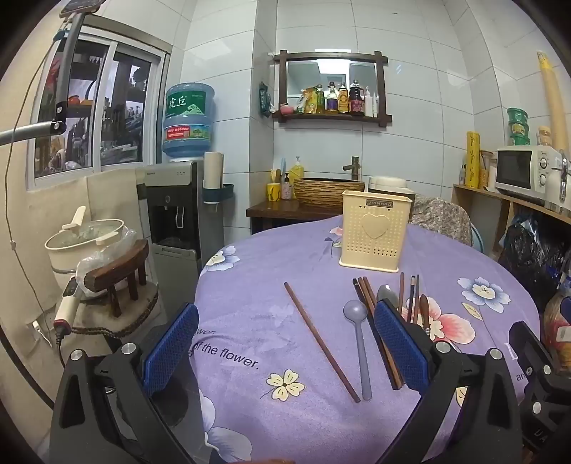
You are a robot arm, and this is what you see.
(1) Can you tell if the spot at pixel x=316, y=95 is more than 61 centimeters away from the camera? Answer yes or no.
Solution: yes
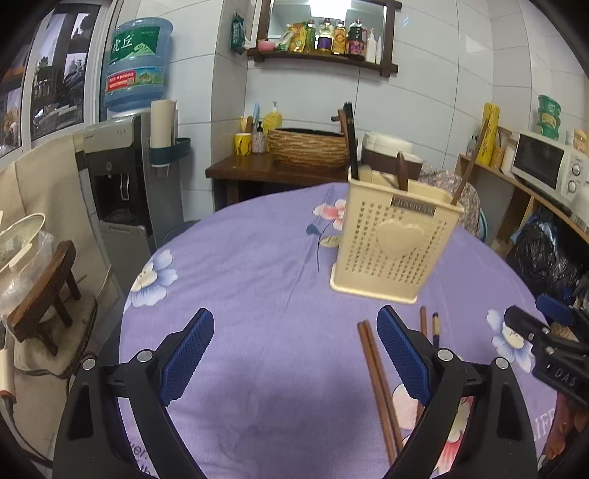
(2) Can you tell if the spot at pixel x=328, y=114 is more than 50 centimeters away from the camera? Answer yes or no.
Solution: yes
